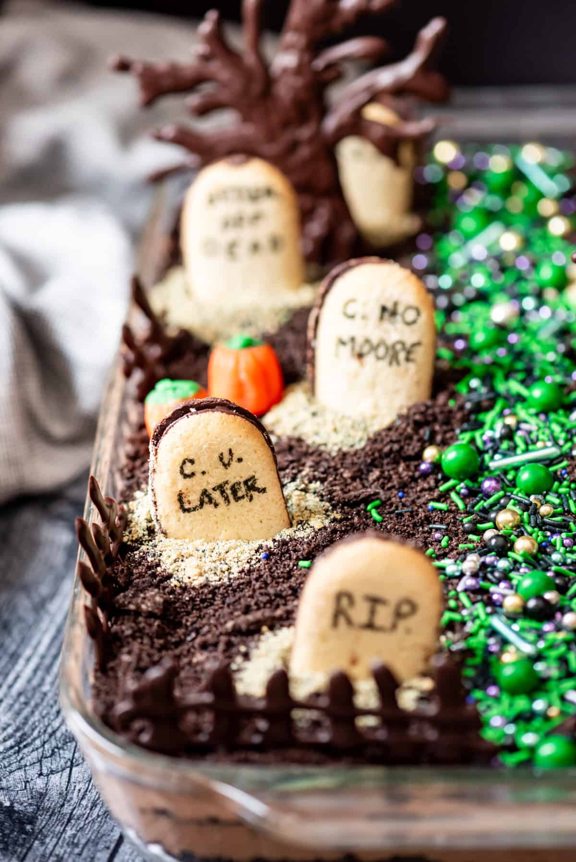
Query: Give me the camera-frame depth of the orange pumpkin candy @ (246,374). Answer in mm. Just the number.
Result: 477
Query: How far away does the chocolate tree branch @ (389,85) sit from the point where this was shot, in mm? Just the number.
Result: 570
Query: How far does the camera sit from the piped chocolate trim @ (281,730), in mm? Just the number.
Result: 351
